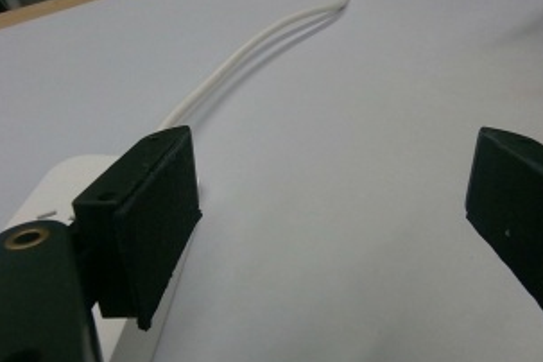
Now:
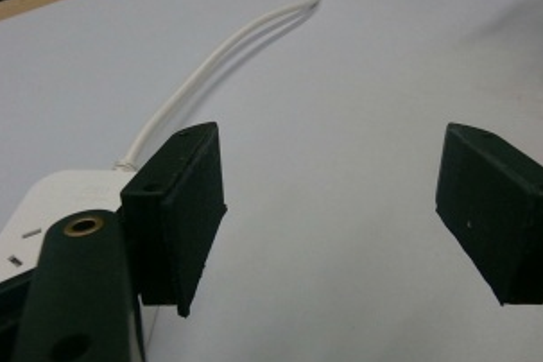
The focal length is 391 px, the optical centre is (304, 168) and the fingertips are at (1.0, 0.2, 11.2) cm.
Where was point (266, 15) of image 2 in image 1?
[292, 15]
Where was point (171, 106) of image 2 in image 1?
[190, 103]
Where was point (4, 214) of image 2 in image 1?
[22, 200]
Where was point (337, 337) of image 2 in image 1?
[358, 345]
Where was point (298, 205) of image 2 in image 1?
[313, 207]
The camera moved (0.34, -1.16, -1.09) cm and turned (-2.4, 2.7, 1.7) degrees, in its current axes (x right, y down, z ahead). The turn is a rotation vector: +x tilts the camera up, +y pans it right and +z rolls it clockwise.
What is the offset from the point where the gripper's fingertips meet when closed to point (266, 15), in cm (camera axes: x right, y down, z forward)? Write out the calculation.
In image 1: (292, 15)
Lens distortion: small
Without the rotation = (292, 15) rotated by (2.4, -2.7, -1.7) degrees = (268, -4)
Shift in y = -4 - 15 = -19 px
Pixels from centre = -4 - 168 = -172 px
Depth = (focal length * move down - pixels from centre * move ahead) / shift = (391 * (-1.16) - (-172) * (-1.09)) / (-19) = (-453.56 - 187.48) / (-19) = -641.04 / (-19) = 33.7 cm
Right of the camera ~ -3.4 cm
Down from the camera ~ -13.3 cm
Offset = (right, down, depth) - fingertips = (-3.4, -13.3, 33.7) - (1.0, 0.2, 11.2) = (-4.4, -13.5, 22.5) cm
Would closing now pinch that exact spot? no
